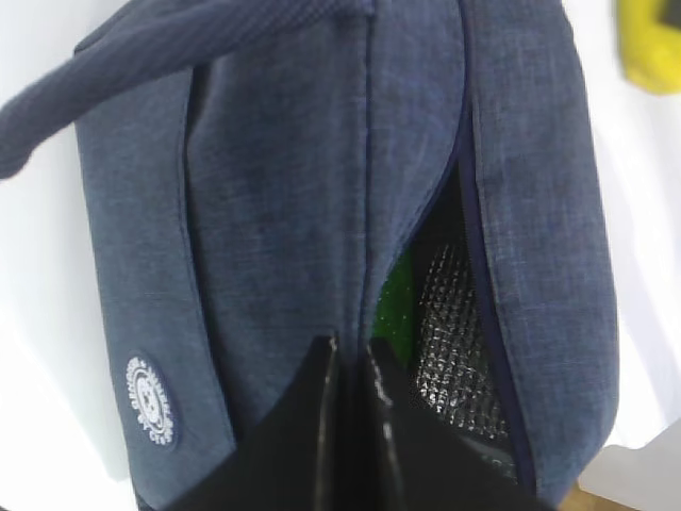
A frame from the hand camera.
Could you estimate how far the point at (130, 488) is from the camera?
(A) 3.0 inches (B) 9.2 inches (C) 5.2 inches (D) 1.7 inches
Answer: (B)
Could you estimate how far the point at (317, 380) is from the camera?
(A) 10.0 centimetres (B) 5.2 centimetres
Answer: (A)
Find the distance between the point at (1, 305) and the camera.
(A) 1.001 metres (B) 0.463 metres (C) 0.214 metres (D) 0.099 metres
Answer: (C)
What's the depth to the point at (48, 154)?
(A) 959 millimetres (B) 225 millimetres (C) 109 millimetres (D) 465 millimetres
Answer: (B)
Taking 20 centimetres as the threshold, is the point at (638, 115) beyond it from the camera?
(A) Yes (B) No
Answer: (A)
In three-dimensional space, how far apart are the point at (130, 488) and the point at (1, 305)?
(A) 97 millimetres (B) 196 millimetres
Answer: (A)
